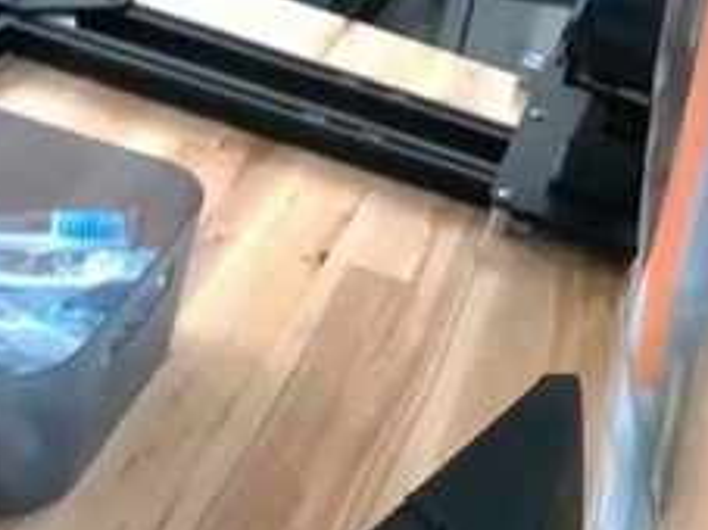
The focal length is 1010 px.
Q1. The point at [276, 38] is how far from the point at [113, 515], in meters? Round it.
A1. roughly 0.41 m

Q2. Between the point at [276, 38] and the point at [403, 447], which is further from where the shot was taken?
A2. That would be the point at [276, 38].

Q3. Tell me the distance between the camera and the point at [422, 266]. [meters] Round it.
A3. Somewhere near 0.57 m.

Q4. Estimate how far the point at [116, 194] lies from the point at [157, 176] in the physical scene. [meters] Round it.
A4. roughly 0.02 m

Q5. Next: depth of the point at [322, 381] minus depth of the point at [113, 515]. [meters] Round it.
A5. 0.07 m more distance.

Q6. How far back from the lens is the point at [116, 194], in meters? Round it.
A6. It's roughly 0.47 m from the lens.

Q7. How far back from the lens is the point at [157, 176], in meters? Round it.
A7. Around 0.46 m.

